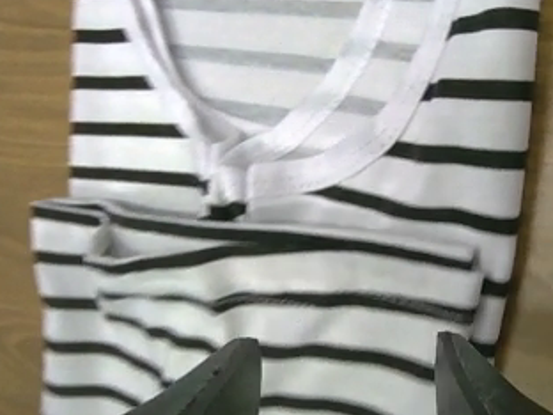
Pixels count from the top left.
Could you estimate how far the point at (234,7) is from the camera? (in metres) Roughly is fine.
0.27 metres.
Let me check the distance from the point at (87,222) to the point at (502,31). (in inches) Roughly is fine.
7 inches.
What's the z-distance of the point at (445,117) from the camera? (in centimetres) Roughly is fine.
21 centimetres.
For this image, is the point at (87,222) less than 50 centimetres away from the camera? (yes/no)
Yes.
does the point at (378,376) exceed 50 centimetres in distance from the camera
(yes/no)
No.
